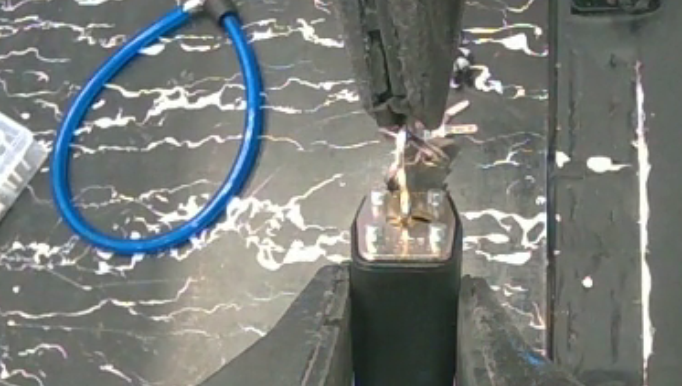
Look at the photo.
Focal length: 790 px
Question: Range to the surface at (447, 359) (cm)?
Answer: 12.8

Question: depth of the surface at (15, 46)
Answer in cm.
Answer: 73.8

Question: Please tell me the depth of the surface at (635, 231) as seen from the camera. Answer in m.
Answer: 0.549

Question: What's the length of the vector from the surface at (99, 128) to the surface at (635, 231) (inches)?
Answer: 17.3

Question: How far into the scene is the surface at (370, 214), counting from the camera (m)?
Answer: 0.132

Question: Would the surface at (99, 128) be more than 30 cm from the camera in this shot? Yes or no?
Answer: Yes.

